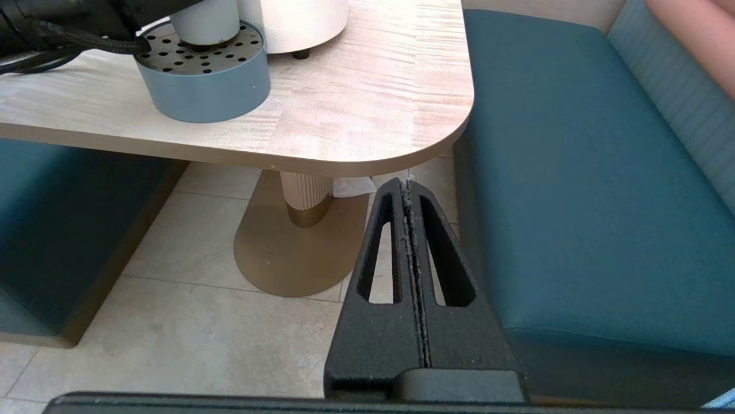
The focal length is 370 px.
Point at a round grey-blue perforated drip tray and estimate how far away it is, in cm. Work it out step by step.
Position in the image: (208, 84)
Edges: (140, 72), (267, 72)
Size in pixels = 267 - 140 = 127 px
Real size ≈ 11.3 cm
Distance from the camera = focal length · real size / size in pixels = 370 · 11.3 / 127 = 32.9 cm
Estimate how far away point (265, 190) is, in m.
1.288
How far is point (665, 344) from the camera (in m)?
0.573
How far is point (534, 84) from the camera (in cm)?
101.3
